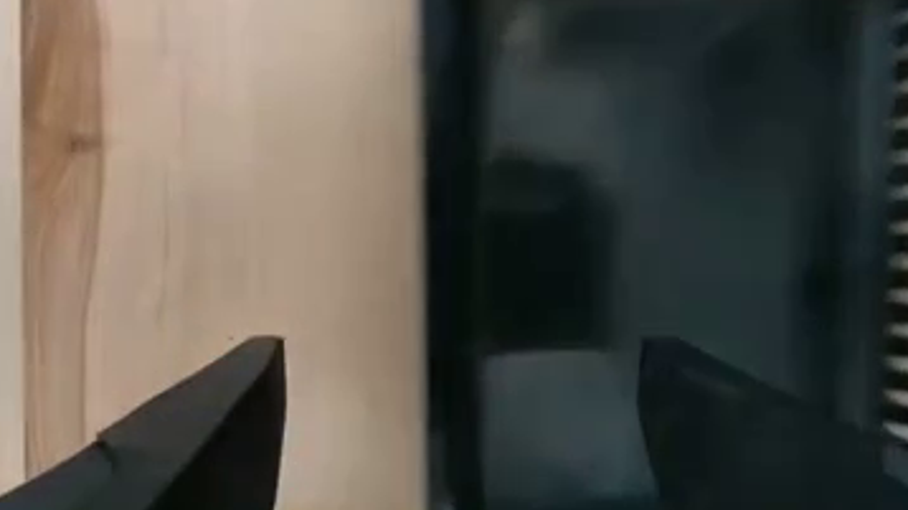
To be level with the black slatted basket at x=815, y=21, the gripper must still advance 8.2 cm.
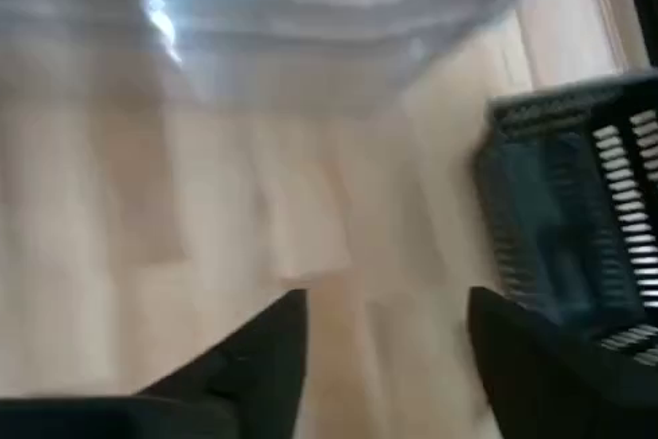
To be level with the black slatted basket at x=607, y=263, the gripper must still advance 15.1 cm.
